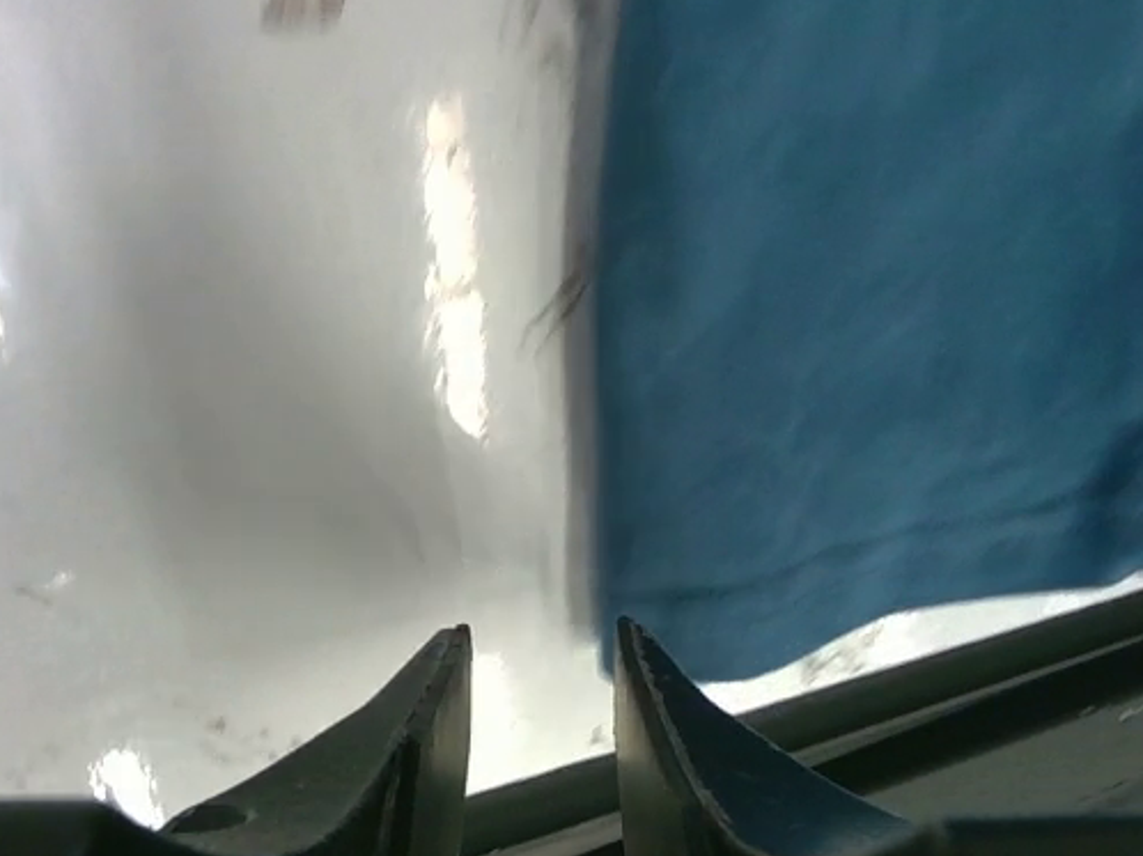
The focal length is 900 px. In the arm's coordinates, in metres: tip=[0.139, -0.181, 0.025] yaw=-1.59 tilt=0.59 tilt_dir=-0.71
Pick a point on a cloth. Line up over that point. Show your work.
Cloth: pixel (935, 246)
Spot straight below the gripper: (501, 602)
Gap right in the image ≈ 0.080 m
Gap up in the image ≈ 0.060 m
Image right, in the arm's axes = (cos(yaw), sin(yaw)) = (cos(-1.59), sin(-1.59)) = (-0.019, -1.000)
Image up, in the arm's axes = (-sin(yaw), cos(yaw)) = (1.000, -0.019)
Move = gap right · image right + gap up · image up = 0.080 · (-0.019, -1.000) + 0.060 · (1.000, -0.019) = (0.058, -0.081) m
New position = tip + move = (0.139, -0.181) + (0.058, -0.081) = (0.197, -0.262) m
Length of the move = √(0.058² + (-0.081)²) = 0.100 m
Lined up to begin with (within 0.02 m)? 0.100 ≥ 0.02, so no
